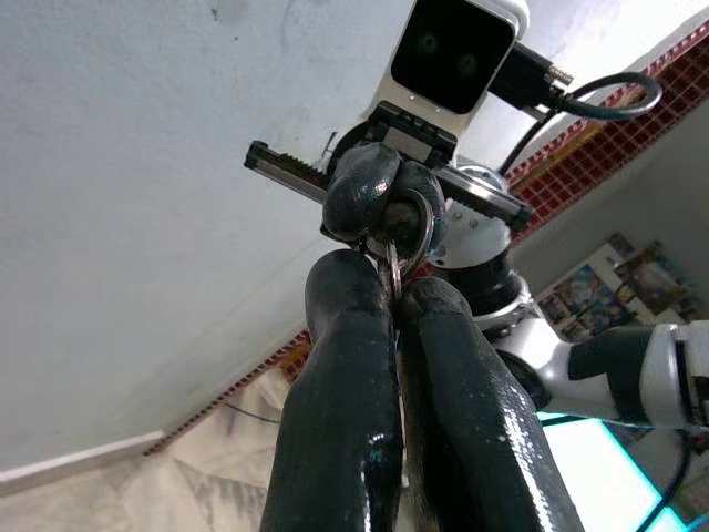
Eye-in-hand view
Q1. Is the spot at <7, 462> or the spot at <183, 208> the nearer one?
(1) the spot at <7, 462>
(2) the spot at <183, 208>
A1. (2) the spot at <183, 208>

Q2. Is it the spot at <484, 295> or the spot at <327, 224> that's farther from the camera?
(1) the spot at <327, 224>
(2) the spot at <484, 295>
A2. (2) the spot at <484, 295>

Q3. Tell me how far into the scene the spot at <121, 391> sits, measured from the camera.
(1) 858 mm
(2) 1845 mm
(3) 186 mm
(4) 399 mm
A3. (1) 858 mm

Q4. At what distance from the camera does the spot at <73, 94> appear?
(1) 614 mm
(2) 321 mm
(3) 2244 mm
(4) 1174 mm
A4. (2) 321 mm

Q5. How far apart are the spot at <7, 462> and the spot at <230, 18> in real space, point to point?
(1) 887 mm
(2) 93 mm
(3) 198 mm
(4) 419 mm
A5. (1) 887 mm

